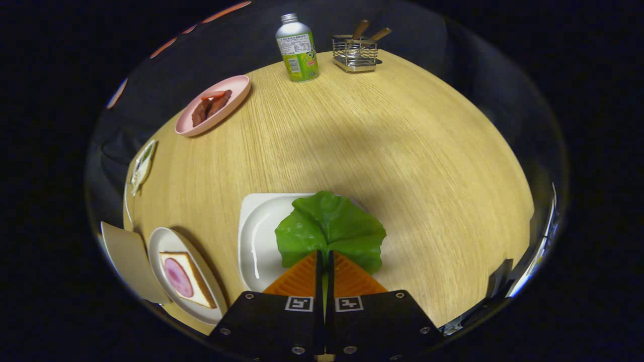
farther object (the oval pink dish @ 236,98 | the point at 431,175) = oval pink dish @ 236,98
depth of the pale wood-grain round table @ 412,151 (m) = 0.191
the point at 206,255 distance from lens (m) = 0.169
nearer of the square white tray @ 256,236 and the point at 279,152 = square white tray @ 256,236
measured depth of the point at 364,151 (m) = 0.197
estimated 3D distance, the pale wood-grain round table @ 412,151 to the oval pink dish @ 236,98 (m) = 0.325
